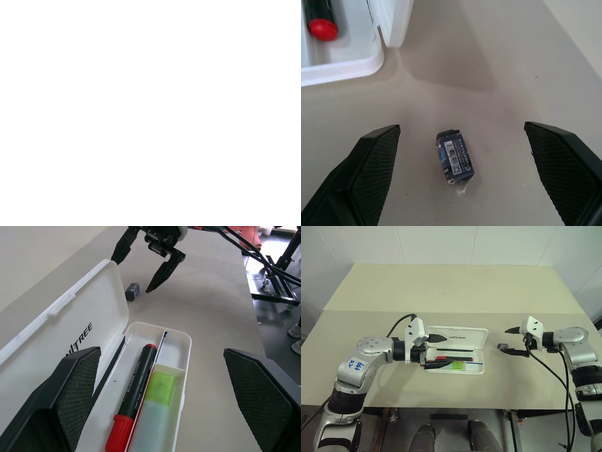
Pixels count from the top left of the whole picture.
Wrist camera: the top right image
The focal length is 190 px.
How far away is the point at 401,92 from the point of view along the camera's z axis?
0.494ft

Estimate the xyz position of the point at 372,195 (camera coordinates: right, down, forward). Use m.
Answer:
(-0.027, 0.030, 0.066)

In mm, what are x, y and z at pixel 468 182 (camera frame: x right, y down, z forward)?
(14, 50, 133)

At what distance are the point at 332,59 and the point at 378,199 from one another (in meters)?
0.123

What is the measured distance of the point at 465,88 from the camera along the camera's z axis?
167 millimetres

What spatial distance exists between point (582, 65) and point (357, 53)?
24.6cm

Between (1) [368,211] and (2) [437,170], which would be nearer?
(1) [368,211]

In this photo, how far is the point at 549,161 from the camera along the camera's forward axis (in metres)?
0.079

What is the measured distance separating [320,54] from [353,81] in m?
0.034

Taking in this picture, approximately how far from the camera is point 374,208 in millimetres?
68

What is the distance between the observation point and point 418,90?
0.506 ft

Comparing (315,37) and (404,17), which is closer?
(404,17)

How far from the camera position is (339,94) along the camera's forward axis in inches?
5.47

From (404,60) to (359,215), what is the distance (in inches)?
5.02

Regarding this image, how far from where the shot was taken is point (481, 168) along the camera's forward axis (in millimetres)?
139

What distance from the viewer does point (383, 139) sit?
0.078m

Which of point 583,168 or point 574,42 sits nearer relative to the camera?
point 583,168
